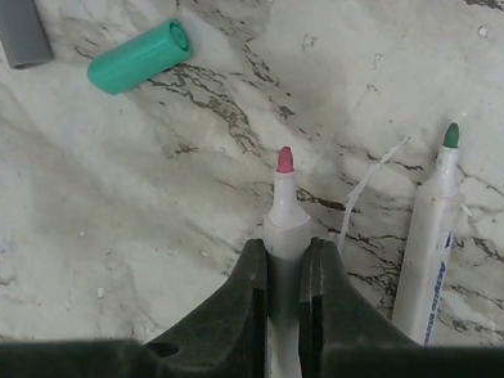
Query: Before I do anything, I need to know how wide the teal cap at (142,55) is. In inches, please.
Result: 0.5 inches
Query: Please tell me how long the teal cap at (142,55) is.
1: 2.7 inches
2: 1.3 inches
Result: 2: 1.3 inches
Query: Who's closer to the camera, the grey cap at (14,16) or the white pen barrel?
1: the grey cap
2: the white pen barrel
Result: 2: the white pen barrel
Query: I want to know how far the teal cap at (142,55) is from the camera.
1: 11.2 inches
2: 5.9 inches
3: 3.1 inches
Result: 2: 5.9 inches
